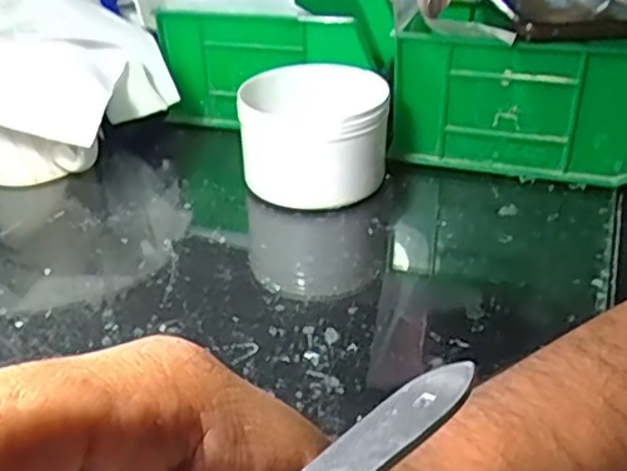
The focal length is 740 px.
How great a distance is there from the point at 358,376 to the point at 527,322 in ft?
0.302

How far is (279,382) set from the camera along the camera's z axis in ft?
1.075

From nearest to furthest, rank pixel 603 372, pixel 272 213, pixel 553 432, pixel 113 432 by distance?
pixel 113 432, pixel 553 432, pixel 603 372, pixel 272 213

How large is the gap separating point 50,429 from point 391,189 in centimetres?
37.8

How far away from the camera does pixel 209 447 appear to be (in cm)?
12.5

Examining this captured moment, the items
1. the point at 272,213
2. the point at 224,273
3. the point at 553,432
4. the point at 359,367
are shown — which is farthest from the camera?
the point at 272,213

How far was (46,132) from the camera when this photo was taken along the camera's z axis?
438 mm

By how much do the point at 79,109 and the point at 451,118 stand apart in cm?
23.0

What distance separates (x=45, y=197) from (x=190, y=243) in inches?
5.18

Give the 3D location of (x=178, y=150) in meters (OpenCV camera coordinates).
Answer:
(-0.104, -0.065, 0.566)

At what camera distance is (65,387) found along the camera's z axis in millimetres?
112

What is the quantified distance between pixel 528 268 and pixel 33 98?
30.3cm

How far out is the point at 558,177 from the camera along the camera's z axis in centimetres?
46.8

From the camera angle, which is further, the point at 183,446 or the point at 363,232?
the point at 363,232

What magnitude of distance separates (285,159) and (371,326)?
13.3cm

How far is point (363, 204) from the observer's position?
45.3 centimetres

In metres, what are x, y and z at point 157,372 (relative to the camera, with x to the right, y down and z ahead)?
(-0.026, 0.023, 0.124)

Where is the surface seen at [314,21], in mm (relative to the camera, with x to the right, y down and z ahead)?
(1, -143, 497)

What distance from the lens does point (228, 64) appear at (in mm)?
530

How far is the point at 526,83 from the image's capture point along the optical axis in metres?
0.449

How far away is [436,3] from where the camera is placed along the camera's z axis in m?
0.501

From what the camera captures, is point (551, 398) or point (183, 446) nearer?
point (183, 446)

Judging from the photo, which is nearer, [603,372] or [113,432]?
[113,432]
